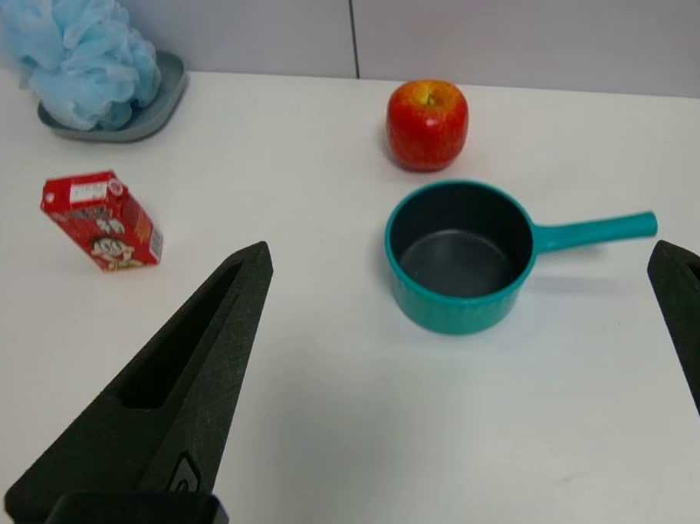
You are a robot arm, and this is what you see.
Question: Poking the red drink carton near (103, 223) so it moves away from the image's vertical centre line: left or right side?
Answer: Right

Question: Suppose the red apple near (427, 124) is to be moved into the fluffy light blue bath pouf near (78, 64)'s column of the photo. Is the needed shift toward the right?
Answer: No

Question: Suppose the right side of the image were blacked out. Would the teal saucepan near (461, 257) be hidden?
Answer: Yes

